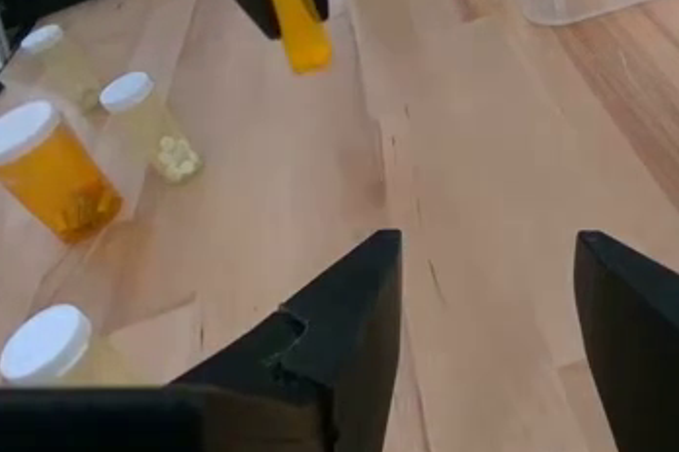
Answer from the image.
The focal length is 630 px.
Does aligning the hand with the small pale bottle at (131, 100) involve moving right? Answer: no
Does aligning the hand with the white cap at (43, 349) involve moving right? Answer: no
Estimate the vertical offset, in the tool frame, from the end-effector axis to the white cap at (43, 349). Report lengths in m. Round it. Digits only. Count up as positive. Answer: -0.07
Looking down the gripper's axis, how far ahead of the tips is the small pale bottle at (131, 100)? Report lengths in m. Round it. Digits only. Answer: 0.21
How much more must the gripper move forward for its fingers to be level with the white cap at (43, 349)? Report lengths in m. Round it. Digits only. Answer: 0.06
